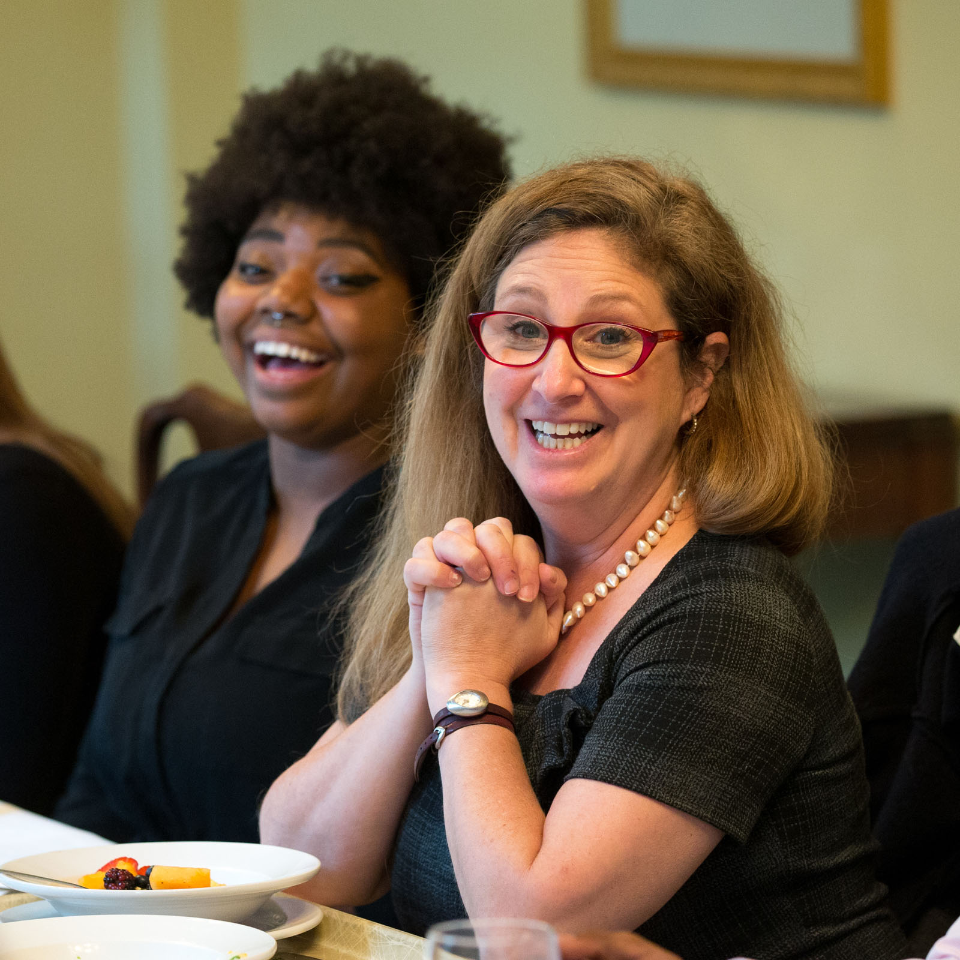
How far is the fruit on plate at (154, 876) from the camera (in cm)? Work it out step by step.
Edges: (77, 882), (214, 882)
Actual size: about 8.4 cm
Size in pixels = 214 - 77 = 137 px
Focal length: about 4730 px
Depth = focal length * actual size / size in pixels = 4730 * 8.4 / 137 = 290.0 cm
